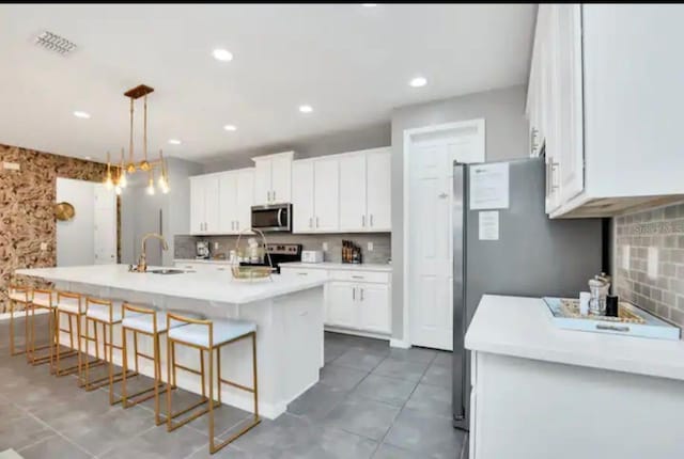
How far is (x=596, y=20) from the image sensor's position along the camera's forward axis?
3.69ft

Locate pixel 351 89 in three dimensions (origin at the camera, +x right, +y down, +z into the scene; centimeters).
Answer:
(9, -132, 327)

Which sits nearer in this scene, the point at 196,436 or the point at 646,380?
the point at 646,380

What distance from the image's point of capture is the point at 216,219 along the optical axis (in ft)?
19.0

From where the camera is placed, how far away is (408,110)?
369cm

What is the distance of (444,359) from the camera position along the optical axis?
3.38m

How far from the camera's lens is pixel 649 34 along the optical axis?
1073mm

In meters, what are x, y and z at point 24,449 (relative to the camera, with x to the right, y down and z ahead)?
(-1.83, 1.27, 2.00)

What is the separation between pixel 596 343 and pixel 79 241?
7362mm

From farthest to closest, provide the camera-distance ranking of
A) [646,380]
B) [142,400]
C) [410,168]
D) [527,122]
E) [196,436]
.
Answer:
1. [410,168]
2. [527,122]
3. [142,400]
4. [196,436]
5. [646,380]

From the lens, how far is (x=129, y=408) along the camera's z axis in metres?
2.44

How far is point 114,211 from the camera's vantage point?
21.2ft

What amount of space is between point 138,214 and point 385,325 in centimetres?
508

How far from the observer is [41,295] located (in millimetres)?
3387

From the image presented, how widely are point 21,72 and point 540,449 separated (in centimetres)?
428

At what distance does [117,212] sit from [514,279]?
6.95m

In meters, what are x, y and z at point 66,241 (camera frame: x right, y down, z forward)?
(-4.68, 0.21, 5.91)

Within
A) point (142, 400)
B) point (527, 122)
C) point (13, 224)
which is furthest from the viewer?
point (13, 224)

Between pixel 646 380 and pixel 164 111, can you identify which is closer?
pixel 646 380

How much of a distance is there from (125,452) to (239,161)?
4.83 metres

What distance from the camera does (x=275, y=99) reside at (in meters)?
3.52

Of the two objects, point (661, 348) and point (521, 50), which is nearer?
point (661, 348)

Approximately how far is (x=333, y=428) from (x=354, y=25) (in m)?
2.61
